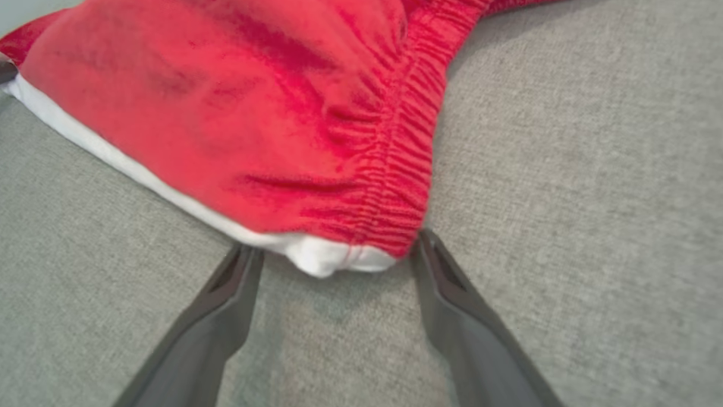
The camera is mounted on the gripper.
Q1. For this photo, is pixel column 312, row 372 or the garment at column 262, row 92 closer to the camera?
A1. Pixel column 312, row 372.

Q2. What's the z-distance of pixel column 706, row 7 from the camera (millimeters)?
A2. 134 millimeters.

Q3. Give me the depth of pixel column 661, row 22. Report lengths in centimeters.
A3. 13.4 centimeters.

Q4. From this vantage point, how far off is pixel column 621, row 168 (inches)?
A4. 4.3 inches.

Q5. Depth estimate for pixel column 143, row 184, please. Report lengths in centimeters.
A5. 14.5 centimeters.

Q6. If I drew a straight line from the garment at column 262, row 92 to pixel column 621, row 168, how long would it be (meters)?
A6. 0.106 meters.

